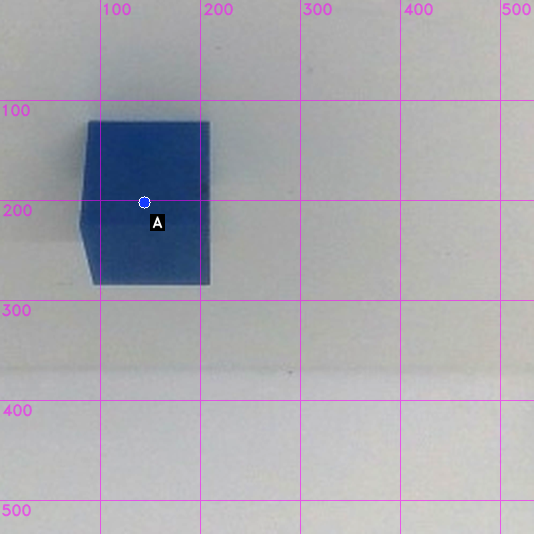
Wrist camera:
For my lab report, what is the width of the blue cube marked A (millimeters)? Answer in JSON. {"result_mm": 49}
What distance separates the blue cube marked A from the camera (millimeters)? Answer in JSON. {"result_mm": 372}
